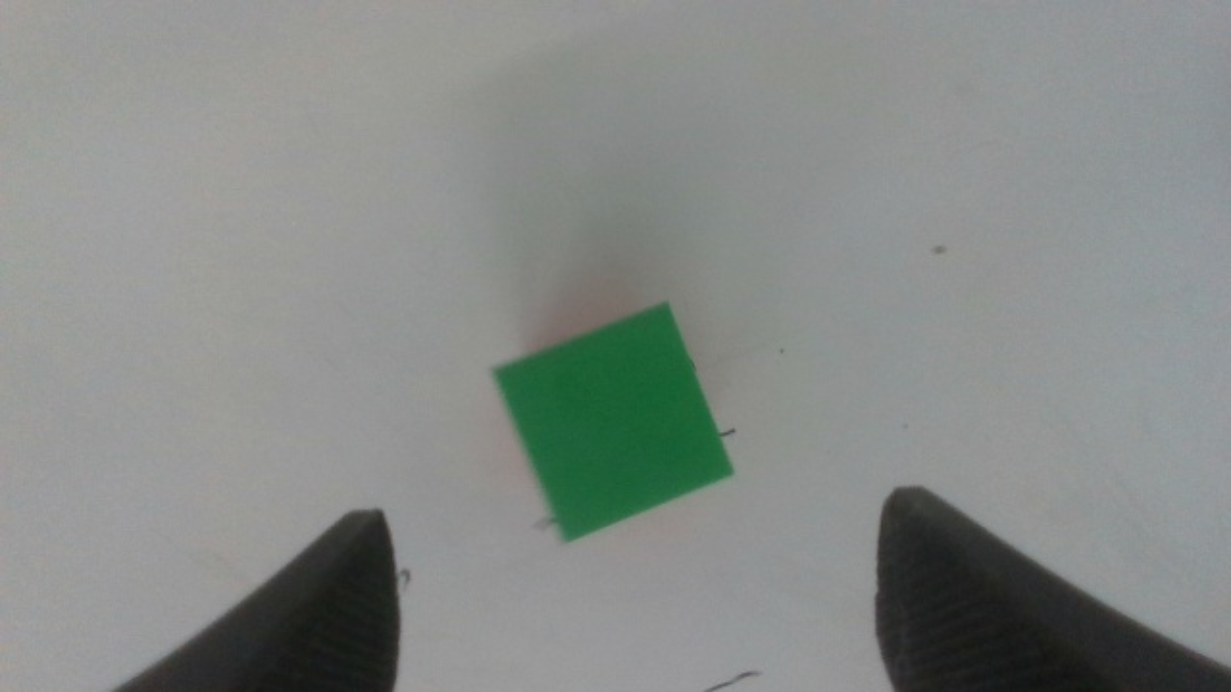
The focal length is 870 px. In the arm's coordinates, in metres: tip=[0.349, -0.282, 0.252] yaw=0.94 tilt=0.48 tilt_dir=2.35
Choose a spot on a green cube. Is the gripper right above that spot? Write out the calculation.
Green cube: at (604, 400)
Going straight down, the gripper lands at: (612, 503)
Gap right in the image ~ -0.001 m
Gap up in the image ~ 0.024 m
Image right, in the arm's axes = (cos(yaw), sin(yaw)) = (cos(0.94), sin(0.94)) = (0.590, 0.808)
Image up, in the arm's axes = (-sin(yaw), cos(yaw)) = (-0.808, 0.590)
Move = gap right * image right + gap up * image up = -0.001 * (0.590, 0.808) + 0.024 * (-0.808, 0.590) = (-0.020, 0.013) m
Goal = tip + move = (0.349, -0.282) + (-0.020, 0.013) = (0.329, -0.269) m
Length of the move = sqrt((-0.020)**2 + 0.013**2) = 0.024 m
Lined up (within 0.02 m)? 0.024 >= 0.02, so no
